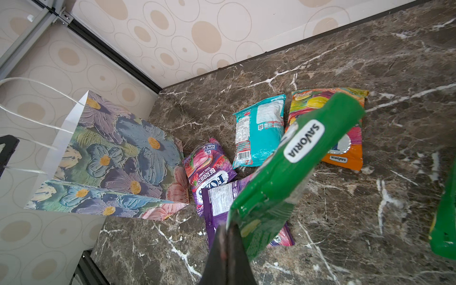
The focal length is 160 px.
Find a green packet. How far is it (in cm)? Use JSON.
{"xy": [273, 174], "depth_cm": 8.6}
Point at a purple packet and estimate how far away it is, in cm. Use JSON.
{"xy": [219, 197], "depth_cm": 34.0}
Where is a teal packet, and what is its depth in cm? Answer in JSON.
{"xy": [260, 119], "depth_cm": 35.1}
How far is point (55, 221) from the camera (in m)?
0.567
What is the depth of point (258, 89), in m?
0.444
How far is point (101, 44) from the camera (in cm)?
65.1
